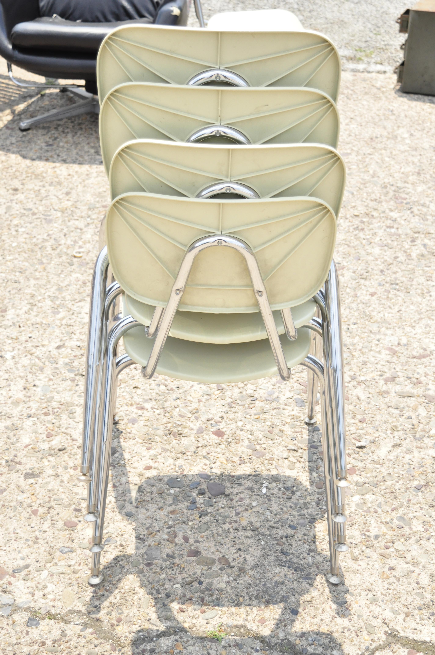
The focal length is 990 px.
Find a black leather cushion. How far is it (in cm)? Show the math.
Location: (63, 35)
Opposite edges: (10, 36), (150, 21)
Span in the image = sqrt((150 - 10)**2 + (36 - 21)**2) = 141 px
Real span ~ 48.5 cm
Depth = focal length * real span / span in the image = 990 * 48.5 / 141 = 340.5 cm
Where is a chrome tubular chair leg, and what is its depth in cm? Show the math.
Location: (335, 390)
Opposite edges: (333, 260), (342, 549)
Span in the image = sqrt((342 - 333)**2 + (549 - 260)**2) = 289 px
Real span ~ 51.4 cm
Depth = focal length * real span / span in the image = 990 * 51.4 / 289 = 176.1 cm
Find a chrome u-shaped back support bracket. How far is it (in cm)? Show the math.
Location: (181, 289)
Opposite edges: (163, 313), (265, 288)
Span in the image = sqrt((265 - 163)**2 + (313 - 288)**2) = 105 px
Real span ~ 16.6 cm
Depth = focal length * real span / span in the image = 990 * 16.6 / 105 = 156.5 cm
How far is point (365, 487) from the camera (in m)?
2.056
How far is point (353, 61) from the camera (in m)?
4.378
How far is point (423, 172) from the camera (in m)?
3.306
